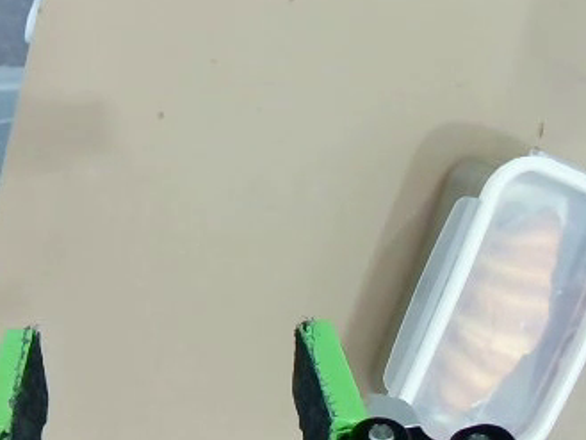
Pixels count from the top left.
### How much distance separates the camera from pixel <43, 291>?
About 346mm.

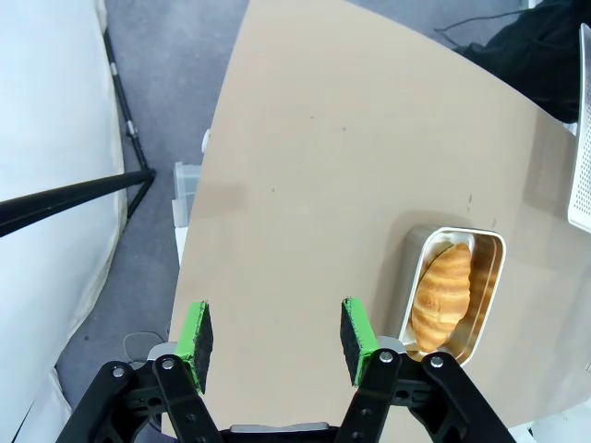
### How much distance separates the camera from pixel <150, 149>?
About 1301mm.

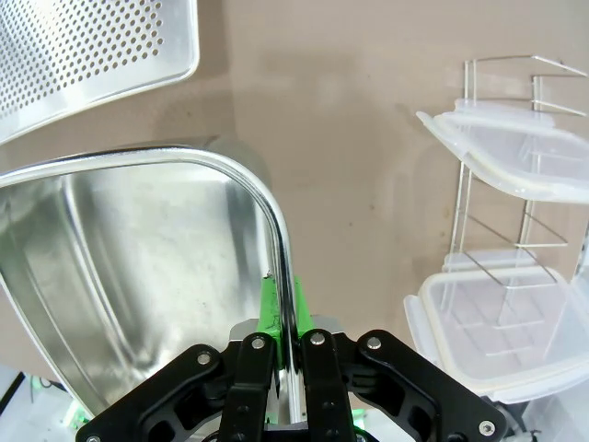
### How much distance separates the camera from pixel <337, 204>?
About 312mm.

